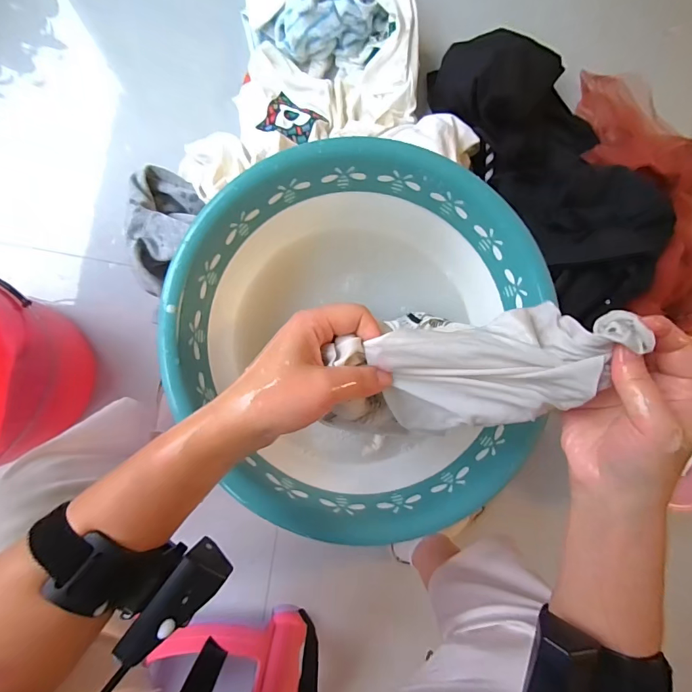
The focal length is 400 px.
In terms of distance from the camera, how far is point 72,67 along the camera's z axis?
1.256 metres

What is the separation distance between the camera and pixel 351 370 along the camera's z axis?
9.60 inches

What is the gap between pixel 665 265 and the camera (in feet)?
2.063

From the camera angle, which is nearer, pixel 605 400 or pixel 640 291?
pixel 605 400

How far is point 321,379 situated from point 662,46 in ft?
5.406

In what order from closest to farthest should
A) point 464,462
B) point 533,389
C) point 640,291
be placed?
point 533,389 < point 464,462 < point 640,291

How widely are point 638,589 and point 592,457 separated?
3.17 inches

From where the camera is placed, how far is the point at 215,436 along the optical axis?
0.222 m

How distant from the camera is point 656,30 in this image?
1146 millimetres

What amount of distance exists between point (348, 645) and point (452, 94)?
1026 millimetres

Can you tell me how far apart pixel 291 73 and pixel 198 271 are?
1.821 ft

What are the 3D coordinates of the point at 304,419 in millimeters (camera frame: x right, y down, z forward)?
(-24, 43, 235)

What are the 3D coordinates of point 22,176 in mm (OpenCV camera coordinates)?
(-983, -515, 1259)

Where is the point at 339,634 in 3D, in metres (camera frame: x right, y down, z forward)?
(-0.010, 0.531, 0.721)

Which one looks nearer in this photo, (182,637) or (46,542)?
(46,542)

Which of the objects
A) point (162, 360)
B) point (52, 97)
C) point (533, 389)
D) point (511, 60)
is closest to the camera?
point (533, 389)

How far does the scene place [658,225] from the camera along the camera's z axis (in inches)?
25.19

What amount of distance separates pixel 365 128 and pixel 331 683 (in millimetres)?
987

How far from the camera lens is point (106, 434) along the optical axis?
389mm

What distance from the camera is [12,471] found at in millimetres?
286

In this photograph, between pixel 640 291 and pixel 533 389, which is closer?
pixel 533 389

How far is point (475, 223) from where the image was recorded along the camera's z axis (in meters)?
0.410

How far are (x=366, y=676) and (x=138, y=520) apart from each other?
703 millimetres
